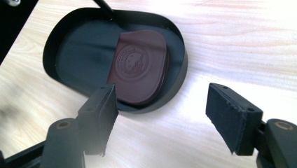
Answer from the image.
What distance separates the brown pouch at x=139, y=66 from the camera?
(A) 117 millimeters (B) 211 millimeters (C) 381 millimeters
B

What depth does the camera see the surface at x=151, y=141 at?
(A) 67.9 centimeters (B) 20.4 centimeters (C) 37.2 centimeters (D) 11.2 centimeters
B

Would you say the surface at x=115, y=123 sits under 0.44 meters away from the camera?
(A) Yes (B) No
A

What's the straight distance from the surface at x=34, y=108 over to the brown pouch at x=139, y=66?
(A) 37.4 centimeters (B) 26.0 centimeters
B

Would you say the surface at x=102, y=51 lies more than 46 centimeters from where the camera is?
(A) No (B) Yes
A

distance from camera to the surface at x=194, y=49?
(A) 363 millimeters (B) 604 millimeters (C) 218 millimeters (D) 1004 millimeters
C

